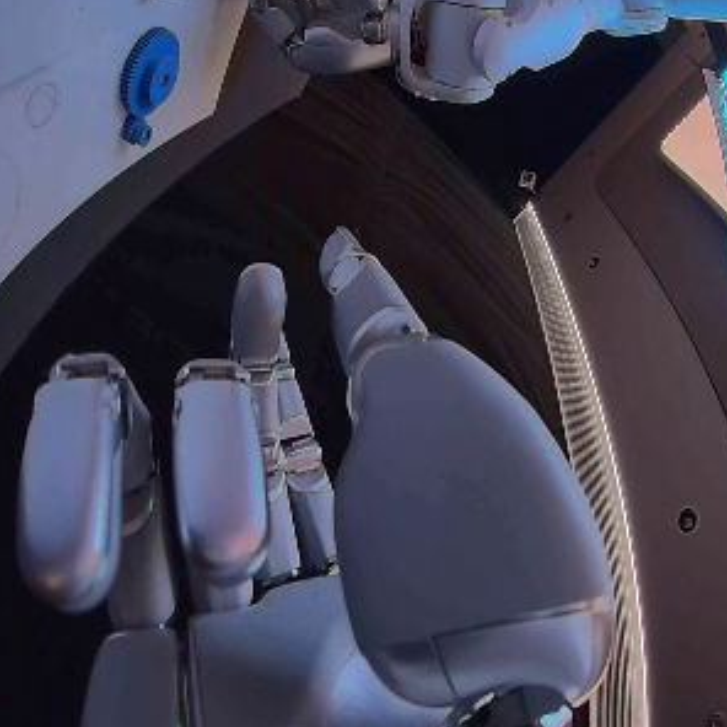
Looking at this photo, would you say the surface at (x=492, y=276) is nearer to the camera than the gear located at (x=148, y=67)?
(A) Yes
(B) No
(B) No
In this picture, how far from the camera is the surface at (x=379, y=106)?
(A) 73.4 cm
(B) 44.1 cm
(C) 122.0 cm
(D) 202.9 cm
(D) 202.9 cm
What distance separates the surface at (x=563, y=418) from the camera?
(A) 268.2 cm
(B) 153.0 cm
(B) 153.0 cm
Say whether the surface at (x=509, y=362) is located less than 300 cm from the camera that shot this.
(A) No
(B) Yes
(B) Yes
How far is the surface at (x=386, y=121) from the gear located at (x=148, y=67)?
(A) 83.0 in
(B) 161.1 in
(A) 83.0 in
